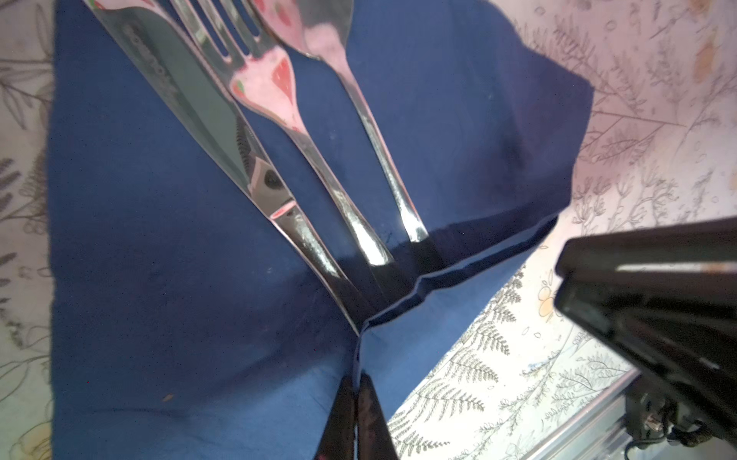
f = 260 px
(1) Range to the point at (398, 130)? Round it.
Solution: 0.10m or so.
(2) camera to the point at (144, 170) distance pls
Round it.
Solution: Roughly 0.08m from the viewpoint.
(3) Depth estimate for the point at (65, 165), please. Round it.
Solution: It's about 0.07m away.
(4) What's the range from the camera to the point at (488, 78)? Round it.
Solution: It's about 0.11m away.
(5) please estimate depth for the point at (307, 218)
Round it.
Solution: Maybe 0.10m.
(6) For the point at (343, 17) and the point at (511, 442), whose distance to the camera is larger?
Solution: It's the point at (511, 442).
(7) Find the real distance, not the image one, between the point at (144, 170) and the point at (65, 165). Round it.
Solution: Straight line: 0.02m.
